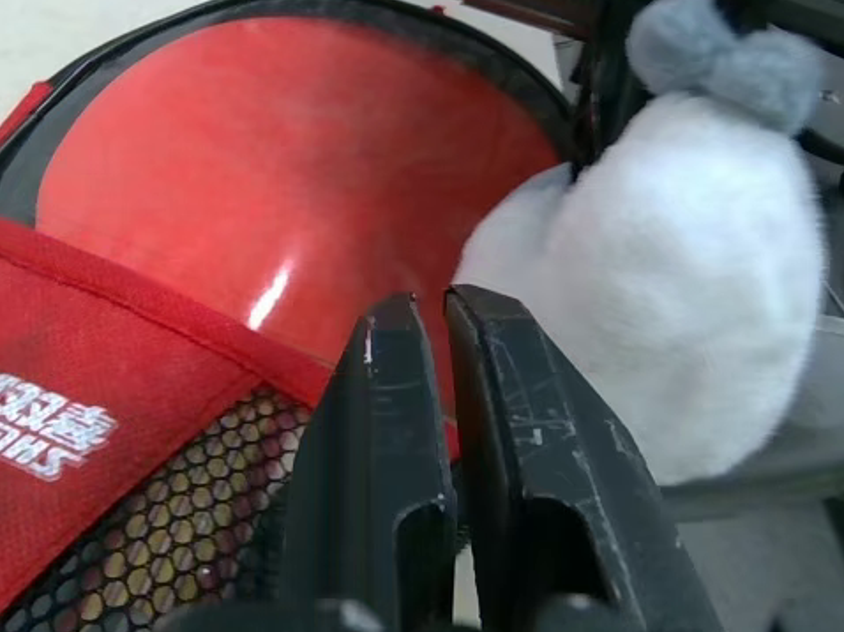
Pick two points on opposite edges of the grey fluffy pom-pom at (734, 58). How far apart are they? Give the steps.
True size ≈ 3.3 cm
Edges: (631, 28), (822, 84)
Apparent size = √((822 − 631)² + (84 − 28)²) = 199 px
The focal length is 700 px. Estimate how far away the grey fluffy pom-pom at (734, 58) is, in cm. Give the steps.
Depth = focal length × true size ÷ apparent size = 700 × 3.3 ÷ 199 = 11.6 cm
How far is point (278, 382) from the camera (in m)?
0.14
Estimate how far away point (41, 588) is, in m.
0.11
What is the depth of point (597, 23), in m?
0.17
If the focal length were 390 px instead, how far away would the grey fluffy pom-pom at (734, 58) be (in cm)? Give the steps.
Depth = focal length × true size ÷ apparent size = 390 × 3.3 ÷ 199 = 6.5 cm
